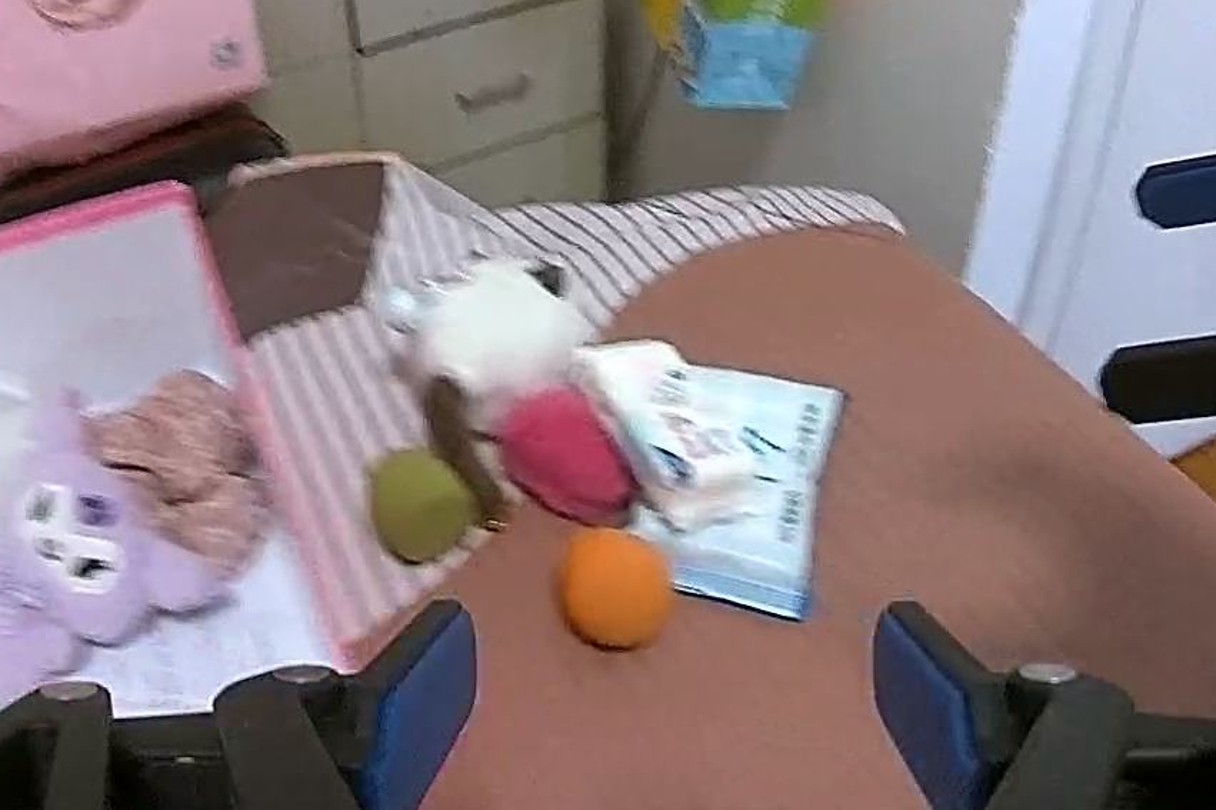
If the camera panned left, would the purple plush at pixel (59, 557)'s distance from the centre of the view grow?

no

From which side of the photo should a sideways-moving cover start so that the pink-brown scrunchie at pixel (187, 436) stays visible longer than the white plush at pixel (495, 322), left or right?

right

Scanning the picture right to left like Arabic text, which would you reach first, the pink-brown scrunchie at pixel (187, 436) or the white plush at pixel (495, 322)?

the white plush

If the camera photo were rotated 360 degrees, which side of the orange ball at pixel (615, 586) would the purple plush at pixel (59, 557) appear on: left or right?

left

